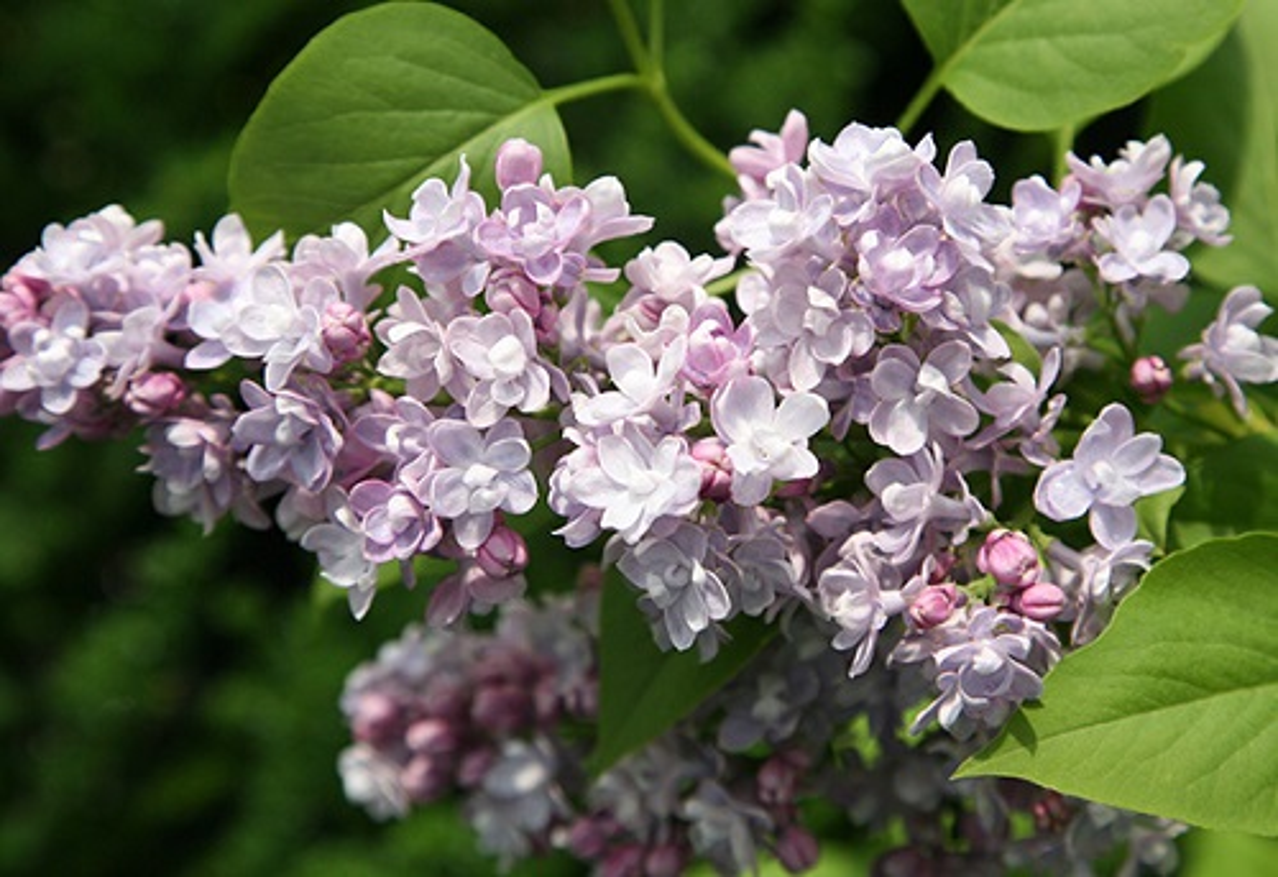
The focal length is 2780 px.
What would you say the width of the lavender flower located at 1108,476 is (centimetres)? No need to be exact.
2 cm
For my lab report, what is the width of the green leaf located at 655,673?
A. 13 cm
B. 7 cm
C. 25 cm
D. 4 cm
D.
how wide the white flower located at 765,435 is (centimetres)? No need to be exact.
2 cm
Estimate the camera's range to the lavender flower located at 1108,476.
A. 11 cm
B. 22 cm
C. 87 cm
D. 43 cm
D.
Need depth of the white flower located at 765,435 from the camera.
A. 41 cm
B. 79 cm
A.
Of the two, the individual lilac floret located at 860,599 and the green leaf located at 655,673, which one is farther back?
A. the green leaf
B. the individual lilac floret
A.
